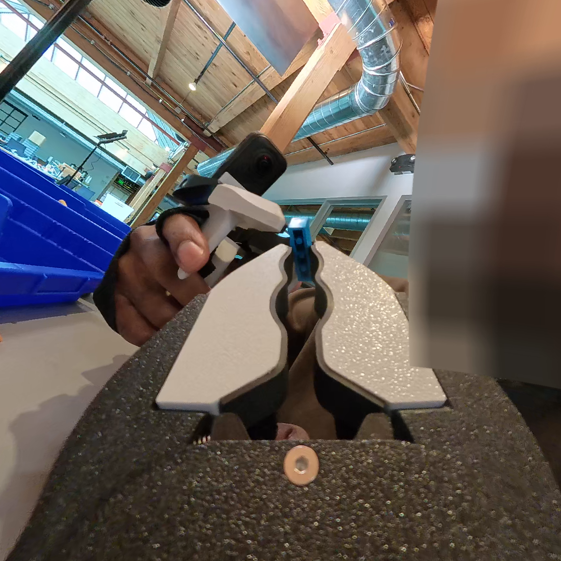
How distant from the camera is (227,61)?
12.944ft

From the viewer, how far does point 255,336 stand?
81 mm

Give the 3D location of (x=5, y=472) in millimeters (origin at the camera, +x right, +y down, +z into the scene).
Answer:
(-136, 95, 164)

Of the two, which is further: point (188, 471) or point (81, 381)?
point (81, 381)

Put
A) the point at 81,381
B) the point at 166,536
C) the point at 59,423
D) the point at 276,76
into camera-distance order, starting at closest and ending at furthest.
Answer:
1. the point at 166,536
2. the point at 59,423
3. the point at 81,381
4. the point at 276,76

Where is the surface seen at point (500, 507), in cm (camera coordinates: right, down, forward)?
(3.4, 3.5, 4.4)

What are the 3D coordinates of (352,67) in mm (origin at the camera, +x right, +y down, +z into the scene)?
(600, -1743, 2233)

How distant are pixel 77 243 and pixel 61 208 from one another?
0.181 feet

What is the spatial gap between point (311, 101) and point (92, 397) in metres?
2.18

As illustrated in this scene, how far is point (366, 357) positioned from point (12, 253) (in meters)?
0.52

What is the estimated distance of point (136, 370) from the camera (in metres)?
0.07

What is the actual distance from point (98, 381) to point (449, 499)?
30.7 centimetres

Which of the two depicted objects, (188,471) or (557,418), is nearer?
(188,471)

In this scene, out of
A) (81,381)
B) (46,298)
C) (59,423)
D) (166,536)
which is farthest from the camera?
(46,298)

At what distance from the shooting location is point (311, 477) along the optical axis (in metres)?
0.05

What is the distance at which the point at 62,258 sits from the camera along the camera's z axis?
42.8 centimetres

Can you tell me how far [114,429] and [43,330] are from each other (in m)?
0.32

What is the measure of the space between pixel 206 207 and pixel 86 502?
151mm

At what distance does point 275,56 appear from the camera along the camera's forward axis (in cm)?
196.4

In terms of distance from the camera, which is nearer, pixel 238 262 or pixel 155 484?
pixel 155 484

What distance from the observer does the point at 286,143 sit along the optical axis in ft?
6.27

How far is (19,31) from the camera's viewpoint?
489.4 cm

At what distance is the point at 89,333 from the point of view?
0.36 m
